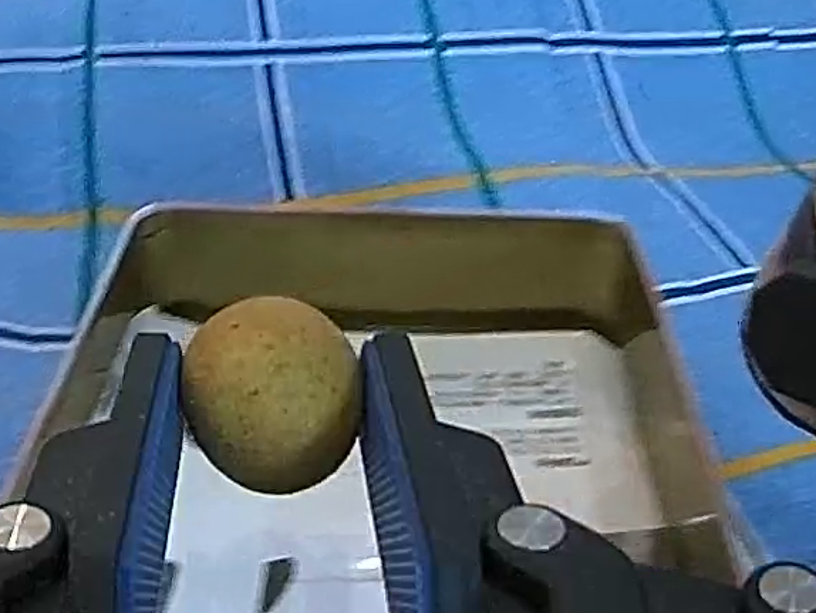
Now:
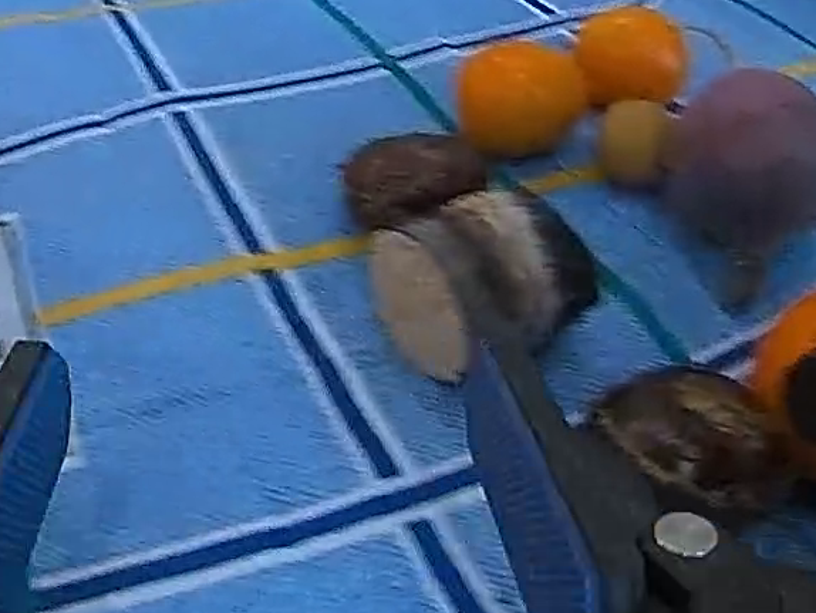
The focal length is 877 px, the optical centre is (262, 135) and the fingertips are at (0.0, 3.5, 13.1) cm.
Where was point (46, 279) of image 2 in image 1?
[717, 437]
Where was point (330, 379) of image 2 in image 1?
out of view
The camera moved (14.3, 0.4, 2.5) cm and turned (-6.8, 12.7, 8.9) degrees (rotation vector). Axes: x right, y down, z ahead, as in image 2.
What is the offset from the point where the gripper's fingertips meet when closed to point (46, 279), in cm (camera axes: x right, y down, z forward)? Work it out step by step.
Match in image 1: (717, 437)
Lens distortion: too large to triangulate
Depth ≈ 22.6 cm
Right of the camera ≈ -5.8 cm
Down from the camera ≈ 3.8 cm
Offset = (right, down, depth) - fingertips = (-5.8, 3.8, 22.6) - (0.0, 3.5, 13.1) = (-5.8, 0.3, 9.5) cm
Between the fingers? no
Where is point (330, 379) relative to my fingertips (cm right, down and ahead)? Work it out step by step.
Match in image 1: out of view, so can't triangulate
Depth ≈ 19.2 cm
Right of the camera ≈ 1.5 cm
Down from the camera ≈ 5.5 cm
Offset = (right, down, depth) - fingertips = (1.5, 5.5, 19.2) - (0.0, 3.5, 13.1) = (1.5, 2.0, 6.1) cm
Between the fingers? no
